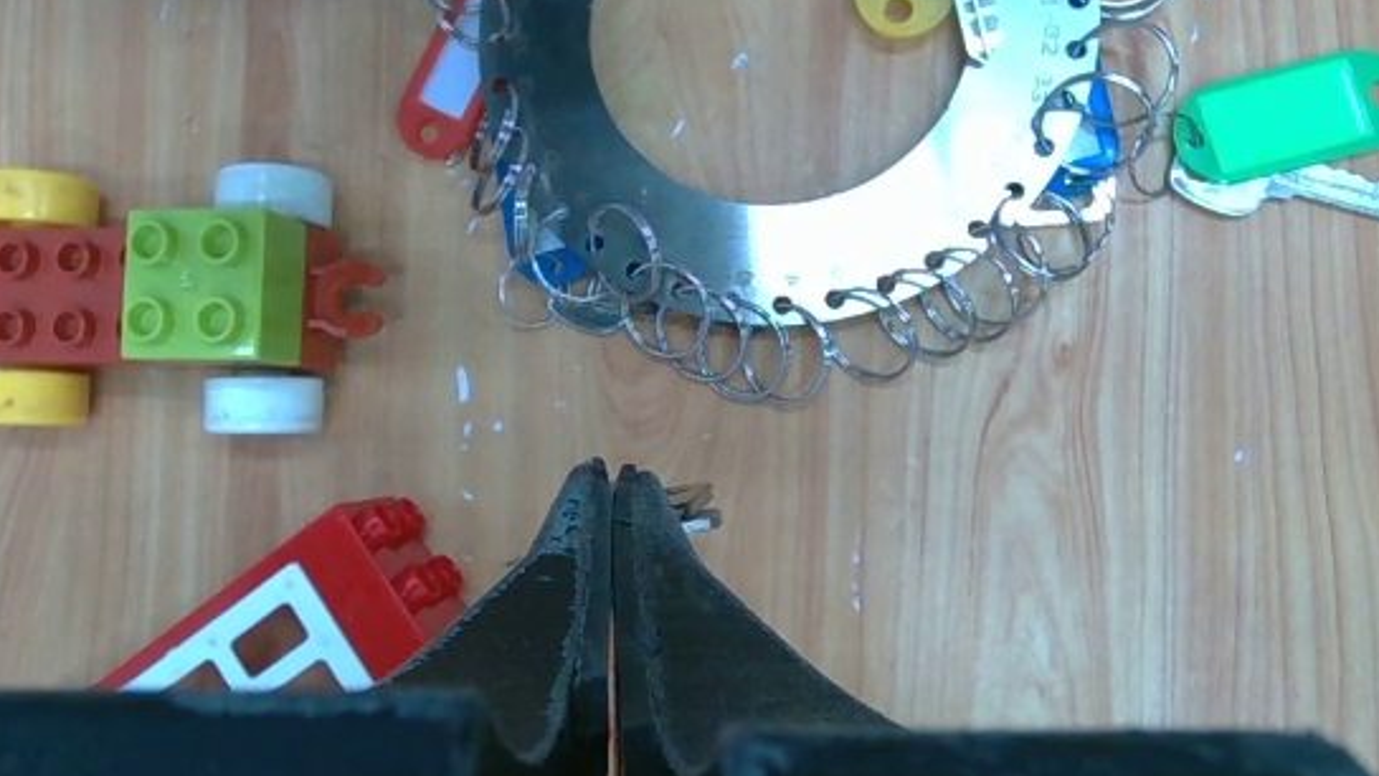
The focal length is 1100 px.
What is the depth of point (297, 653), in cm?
23.2
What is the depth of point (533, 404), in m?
0.261
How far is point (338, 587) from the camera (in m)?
0.232
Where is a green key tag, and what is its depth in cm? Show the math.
Pixel: (1311, 112)
Endpoints: (1282, 66), (1307, 165)
Size in the image = sqrt((1307 - 1282)**2 + (165 - 66)**2) = 102 px
True size ~ 2.1 cm
Depth = focal length * true size / size in the image = 1100 * 2.1 / 102 = 22.6 cm
